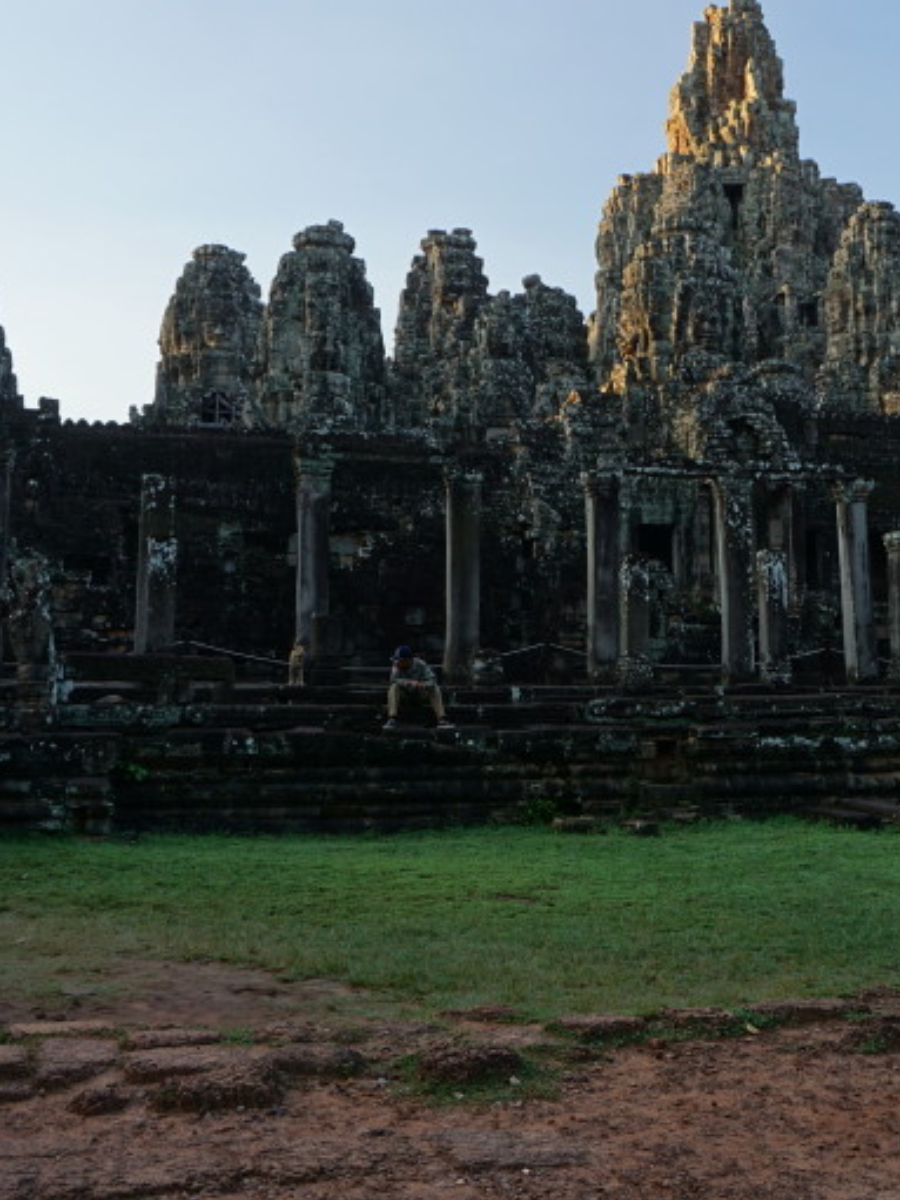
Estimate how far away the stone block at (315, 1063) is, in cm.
484.4
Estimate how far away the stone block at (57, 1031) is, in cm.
516.4
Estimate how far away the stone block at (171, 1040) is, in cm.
503.9
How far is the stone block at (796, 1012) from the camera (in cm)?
562.5
